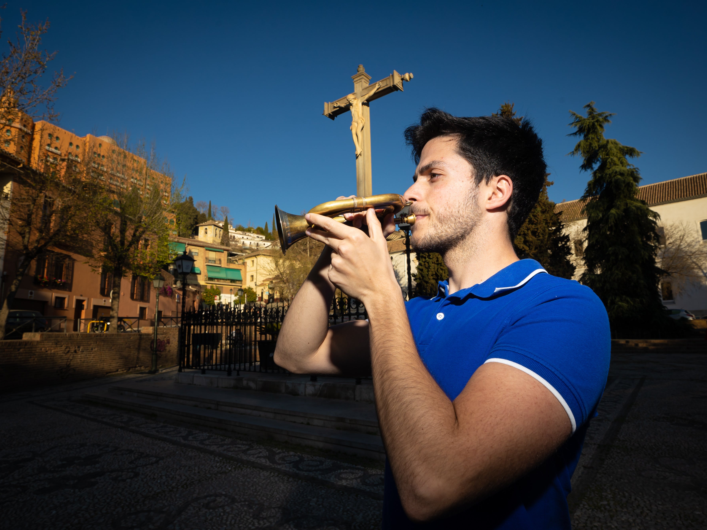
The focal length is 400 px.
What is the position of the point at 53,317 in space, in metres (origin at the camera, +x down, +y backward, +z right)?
(2.46, -19.08, -14.02)

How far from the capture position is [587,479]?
3.89 m

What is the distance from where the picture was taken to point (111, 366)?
1606 centimetres

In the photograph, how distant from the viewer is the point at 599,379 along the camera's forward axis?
0.92m

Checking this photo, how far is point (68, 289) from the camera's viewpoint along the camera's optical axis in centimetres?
2564

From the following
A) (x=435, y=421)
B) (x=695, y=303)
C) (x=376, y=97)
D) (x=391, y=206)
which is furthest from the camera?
(x=695, y=303)

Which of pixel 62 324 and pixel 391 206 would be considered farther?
pixel 62 324

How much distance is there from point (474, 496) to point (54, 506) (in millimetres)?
4738

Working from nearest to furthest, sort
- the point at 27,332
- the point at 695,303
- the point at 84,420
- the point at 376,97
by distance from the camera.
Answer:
the point at 84,420 → the point at 376,97 → the point at 27,332 → the point at 695,303

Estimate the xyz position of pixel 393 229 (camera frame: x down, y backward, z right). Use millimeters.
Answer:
(-131, -1479, 152)

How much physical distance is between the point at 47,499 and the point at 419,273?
19939mm

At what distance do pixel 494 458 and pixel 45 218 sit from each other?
65.6ft

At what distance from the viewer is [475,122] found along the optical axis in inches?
60.8

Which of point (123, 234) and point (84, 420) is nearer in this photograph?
point (84, 420)

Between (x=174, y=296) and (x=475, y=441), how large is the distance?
37.9 m

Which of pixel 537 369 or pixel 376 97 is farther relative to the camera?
pixel 376 97

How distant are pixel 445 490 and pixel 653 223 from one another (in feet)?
91.6

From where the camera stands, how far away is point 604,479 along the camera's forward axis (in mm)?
3873

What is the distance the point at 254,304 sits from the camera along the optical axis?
1116 cm

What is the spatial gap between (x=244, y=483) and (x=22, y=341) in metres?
12.6

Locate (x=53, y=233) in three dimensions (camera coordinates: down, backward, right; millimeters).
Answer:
(-1234, -15756, -11581)

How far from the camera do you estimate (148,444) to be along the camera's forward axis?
19.4 feet

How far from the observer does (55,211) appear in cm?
1641
